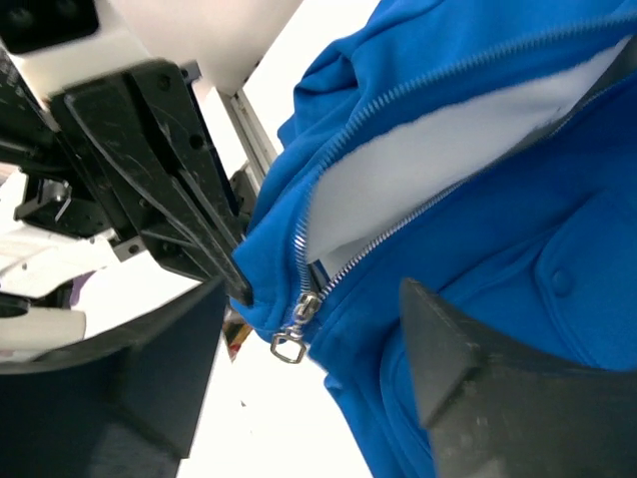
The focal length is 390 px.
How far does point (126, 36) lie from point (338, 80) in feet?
0.735

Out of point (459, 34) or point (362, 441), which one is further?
point (459, 34)

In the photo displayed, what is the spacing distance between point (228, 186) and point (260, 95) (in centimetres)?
38.4

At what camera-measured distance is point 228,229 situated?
194 millimetres

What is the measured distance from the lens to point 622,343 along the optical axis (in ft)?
0.645

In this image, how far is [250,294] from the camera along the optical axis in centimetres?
18.7

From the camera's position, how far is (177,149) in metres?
0.198

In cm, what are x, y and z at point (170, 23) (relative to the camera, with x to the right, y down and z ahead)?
(-20.1, -29.3, 53.1)

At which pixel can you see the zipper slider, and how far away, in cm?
(308, 305), 18.0 cm

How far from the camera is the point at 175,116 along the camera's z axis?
7.79 inches

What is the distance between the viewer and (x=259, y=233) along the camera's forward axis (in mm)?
175

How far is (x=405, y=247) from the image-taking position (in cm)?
20.6

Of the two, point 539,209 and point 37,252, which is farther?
point 37,252

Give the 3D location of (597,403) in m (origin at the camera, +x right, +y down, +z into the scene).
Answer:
(0.033, 0.019, 0.045)

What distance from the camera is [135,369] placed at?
8.3 centimetres

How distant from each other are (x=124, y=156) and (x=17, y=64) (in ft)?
0.202

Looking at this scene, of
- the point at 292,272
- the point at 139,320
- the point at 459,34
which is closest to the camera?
the point at 139,320

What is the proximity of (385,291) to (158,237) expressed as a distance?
0.417 ft

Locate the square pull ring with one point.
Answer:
(288,347)
